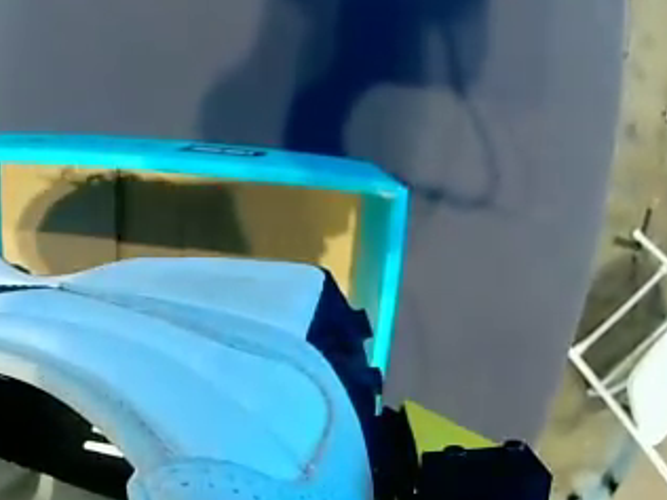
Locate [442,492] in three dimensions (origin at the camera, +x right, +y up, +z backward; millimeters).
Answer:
(20, -46, -74)

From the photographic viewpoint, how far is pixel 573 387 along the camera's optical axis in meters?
1.335

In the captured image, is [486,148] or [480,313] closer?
[486,148]

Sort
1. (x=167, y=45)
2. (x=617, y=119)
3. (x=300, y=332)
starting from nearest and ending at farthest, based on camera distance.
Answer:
(x=300, y=332)
(x=167, y=45)
(x=617, y=119)

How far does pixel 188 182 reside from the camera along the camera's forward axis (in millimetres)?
357

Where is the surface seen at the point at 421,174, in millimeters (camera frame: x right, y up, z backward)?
(73, 63, -365)

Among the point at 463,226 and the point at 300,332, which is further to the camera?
the point at 463,226

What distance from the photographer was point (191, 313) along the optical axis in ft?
0.316

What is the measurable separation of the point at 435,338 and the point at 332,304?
0.308 m

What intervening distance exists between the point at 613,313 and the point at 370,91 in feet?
4.389

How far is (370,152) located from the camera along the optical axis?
35.9 cm

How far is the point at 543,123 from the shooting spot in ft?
1.165

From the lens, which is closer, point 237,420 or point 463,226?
point 237,420

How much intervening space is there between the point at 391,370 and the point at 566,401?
4.183ft

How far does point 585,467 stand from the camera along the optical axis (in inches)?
57.40

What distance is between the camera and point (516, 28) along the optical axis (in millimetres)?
332

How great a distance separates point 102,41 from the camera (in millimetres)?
325

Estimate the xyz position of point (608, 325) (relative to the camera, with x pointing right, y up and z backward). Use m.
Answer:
(0.870, -0.250, -1.212)

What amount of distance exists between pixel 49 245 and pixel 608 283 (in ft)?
4.782

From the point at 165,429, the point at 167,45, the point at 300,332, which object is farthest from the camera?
the point at 167,45

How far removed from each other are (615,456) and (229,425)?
79.56 inches

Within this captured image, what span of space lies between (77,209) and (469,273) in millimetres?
362

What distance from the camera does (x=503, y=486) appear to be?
0.072m
